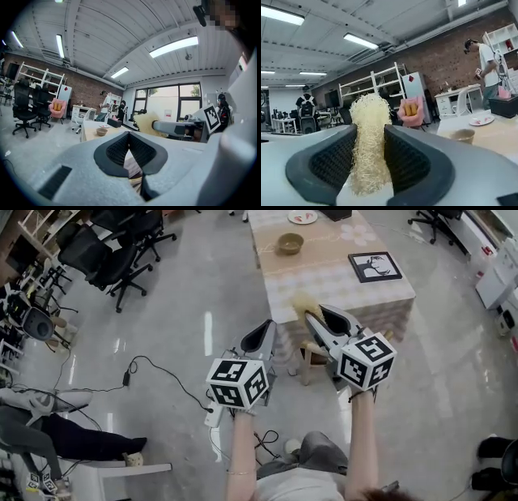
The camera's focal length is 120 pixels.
- farther of the spot at pixel column 317, row 36 and the spot at pixel column 415, row 83: spot at pixel column 415, row 83
- depth diff the spot at pixel column 478, row 19 - the bowl at pixel column 461, row 135 (meters): 2.10
- the spot at pixel column 465, row 26 range from camera (meters): 2.94
- closer to viewer the spot at pixel column 431, row 78 vs the spot at pixel column 313, row 45: spot at pixel column 313, row 45
- the spot at pixel column 273, row 44 camera depth (meters): 2.05
